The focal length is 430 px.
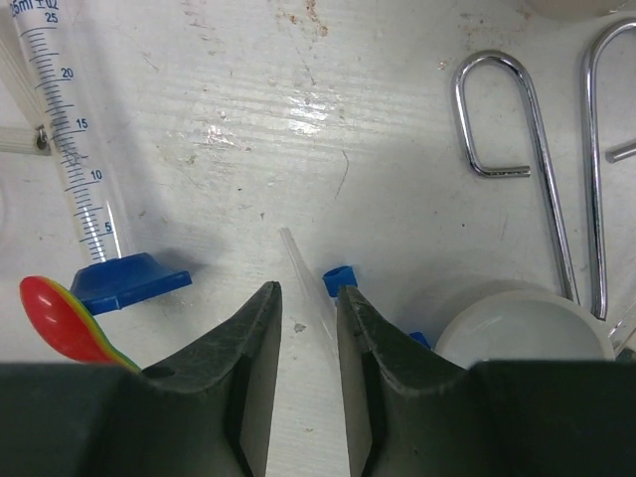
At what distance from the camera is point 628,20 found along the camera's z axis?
0.155 metres

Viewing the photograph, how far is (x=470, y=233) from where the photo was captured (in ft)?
0.576

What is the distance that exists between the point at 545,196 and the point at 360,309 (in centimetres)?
10.3

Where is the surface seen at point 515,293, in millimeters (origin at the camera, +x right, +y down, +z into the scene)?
(72, 20, 157)

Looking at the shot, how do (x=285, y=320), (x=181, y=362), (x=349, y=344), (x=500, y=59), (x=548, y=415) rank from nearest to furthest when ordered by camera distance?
(x=548, y=415) < (x=181, y=362) < (x=349, y=344) < (x=500, y=59) < (x=285, y=320)

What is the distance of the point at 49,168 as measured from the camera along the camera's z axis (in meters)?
0.193

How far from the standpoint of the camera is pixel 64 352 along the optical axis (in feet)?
0.473

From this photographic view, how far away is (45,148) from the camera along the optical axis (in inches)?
7.42

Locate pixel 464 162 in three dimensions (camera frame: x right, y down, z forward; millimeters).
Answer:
(58, -30, 171)

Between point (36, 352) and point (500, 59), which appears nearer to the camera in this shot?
point (500, 59)

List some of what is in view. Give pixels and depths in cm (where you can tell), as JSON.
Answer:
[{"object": "blue cap", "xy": [339, 279]}, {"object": "thin clear tube", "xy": [298, 260]}, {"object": "graduated cylinder", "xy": [66, 149], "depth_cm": 16.0}, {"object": "white dish", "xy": [525, 323], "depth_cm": 16.1}]

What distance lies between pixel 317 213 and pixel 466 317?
7.1 centimetres

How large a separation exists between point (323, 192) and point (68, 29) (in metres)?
0.128

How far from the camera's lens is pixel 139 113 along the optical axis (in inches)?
7.19

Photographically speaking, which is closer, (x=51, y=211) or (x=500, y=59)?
(x=500, y=59)

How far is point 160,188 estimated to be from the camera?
187 millimetres

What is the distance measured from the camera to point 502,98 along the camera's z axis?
0.542ft

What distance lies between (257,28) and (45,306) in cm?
12.8
